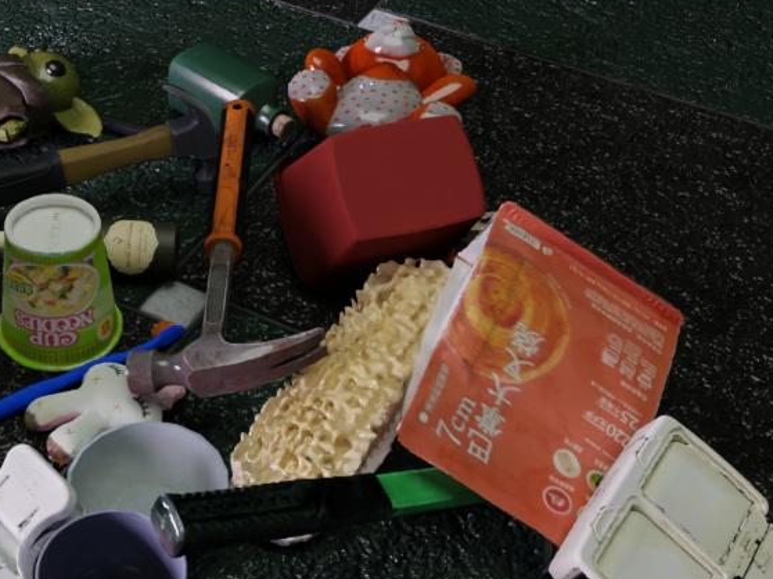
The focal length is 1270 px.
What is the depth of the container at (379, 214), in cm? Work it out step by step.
Opposite edges: (281, 229), (477, 166)
True span across the view ≈ 17.1 cm
Span in the image = √((477 − 281)² + (229 − 166)²) = 206 px
Distance = focal length × true span ÷ span in the image = 1270 × 17.1 ÷ 206 = 105.4 cm
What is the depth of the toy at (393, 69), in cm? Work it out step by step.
Opposite edges: (287, 93), (460, 63)
True span across the view ≈ 16.5 cm
Span in the image = √((460 − 287)² + (93 − 63)²) = 176 px
Distance = focal length × true span ÷ span in the image = 1270 × 16.5 ÷ 176 = 119.1 cm
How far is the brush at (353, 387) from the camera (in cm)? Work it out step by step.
Opposite edges: (441, 261), (257, 484)
True span across the view ≈ 20.8 cm
Span in the image = √((441 − 257)² + (484 − 261)²) = 289 px
Distance = focal length × true span ÷ span in the image = 1270 × 20.8 ÷ 289 = 91.4 cm
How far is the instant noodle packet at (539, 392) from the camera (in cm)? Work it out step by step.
Opposite edges: (607, 263), (465, 485)
True span across the view ≈ 18.1 cm
Span in the image = √((607 − 465)² + (485 − 263)²) = 264 px
Distance = focal length × true span ÷ span in the image = 1270 × 18.1 ÷ 264 = 87.1 cm
